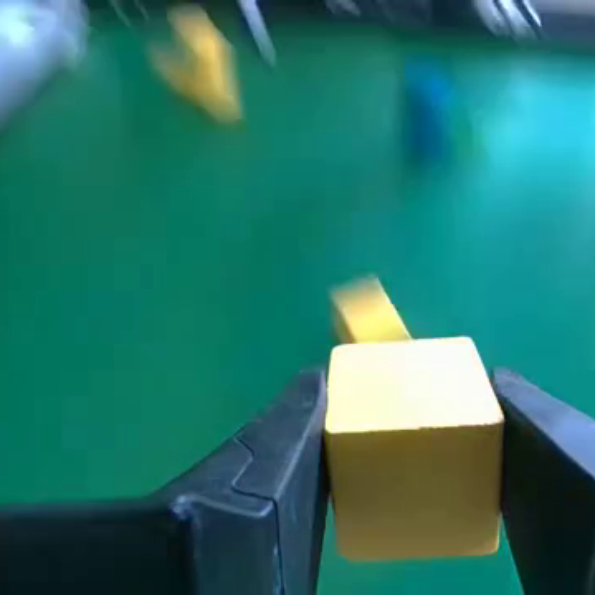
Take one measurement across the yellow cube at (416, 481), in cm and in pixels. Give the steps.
Actual size ≈ 3.9 cm
Endpoints: (410, 340), (420, 558)
Apparent size = √((420 − 410)² + (558 − 340)²) = 218 px
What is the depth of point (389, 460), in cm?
8.7
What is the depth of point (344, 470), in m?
0.09
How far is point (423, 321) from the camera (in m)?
0.33
